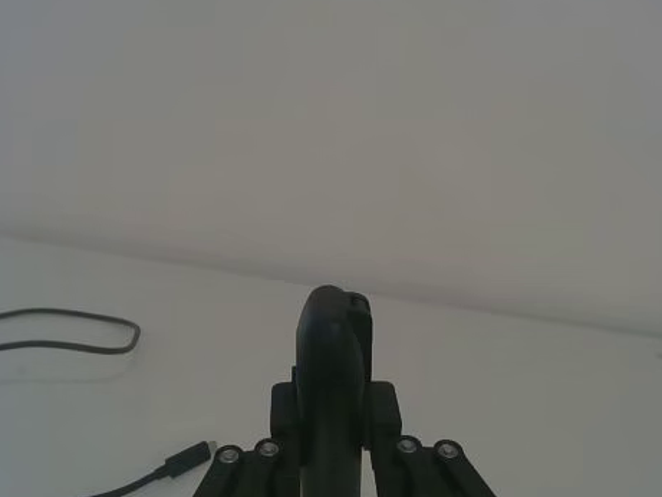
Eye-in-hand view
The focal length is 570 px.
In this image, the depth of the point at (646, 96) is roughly 0.462 metres.
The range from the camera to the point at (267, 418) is 0.391 metres.
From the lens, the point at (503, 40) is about 0.480 metres away.
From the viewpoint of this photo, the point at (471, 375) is 0.446 metres away.
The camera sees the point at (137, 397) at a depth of 0.409 metres.
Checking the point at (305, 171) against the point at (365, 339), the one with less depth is the point at (365, 339).
